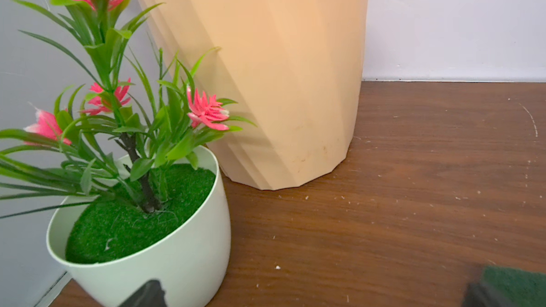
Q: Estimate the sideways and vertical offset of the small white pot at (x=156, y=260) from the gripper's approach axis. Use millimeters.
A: 82 mm to the left, 53 mm down
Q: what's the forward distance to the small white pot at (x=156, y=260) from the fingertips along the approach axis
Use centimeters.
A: 5.1 cm
